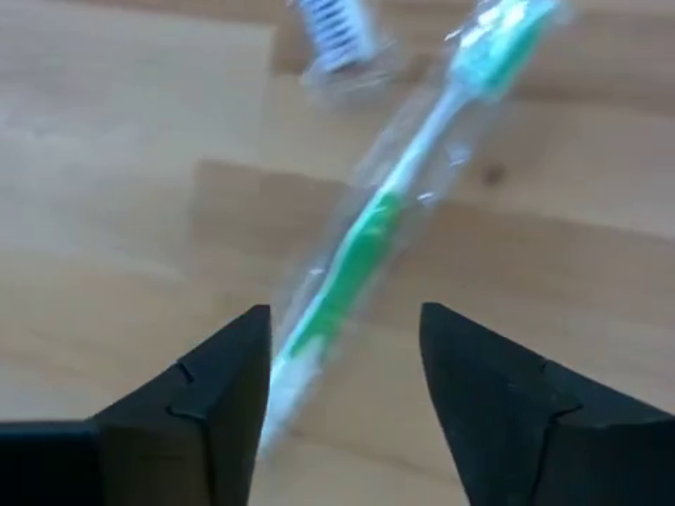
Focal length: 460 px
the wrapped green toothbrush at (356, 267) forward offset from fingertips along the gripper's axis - 4.0 cm
